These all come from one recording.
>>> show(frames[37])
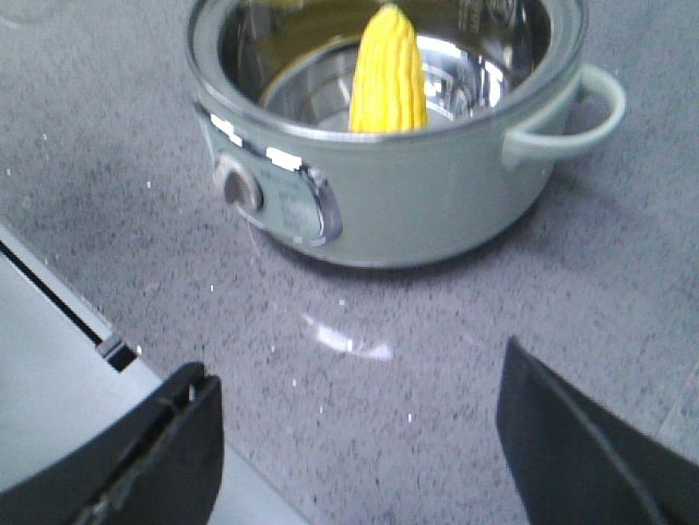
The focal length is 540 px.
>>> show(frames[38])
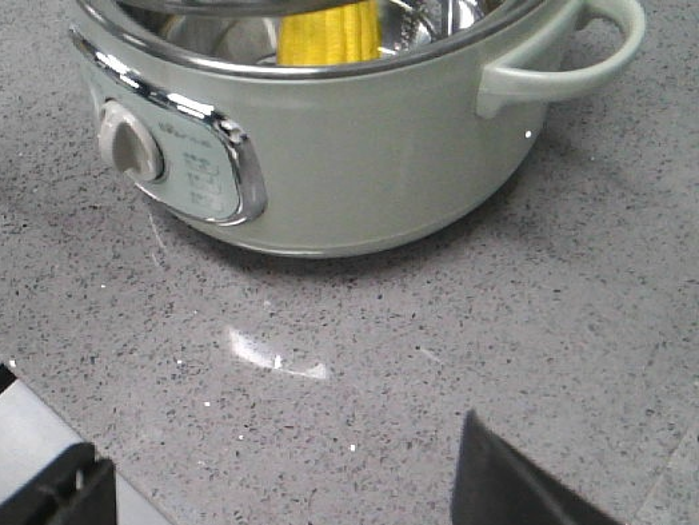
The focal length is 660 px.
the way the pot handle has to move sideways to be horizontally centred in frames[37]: left.
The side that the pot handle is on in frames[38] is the right.
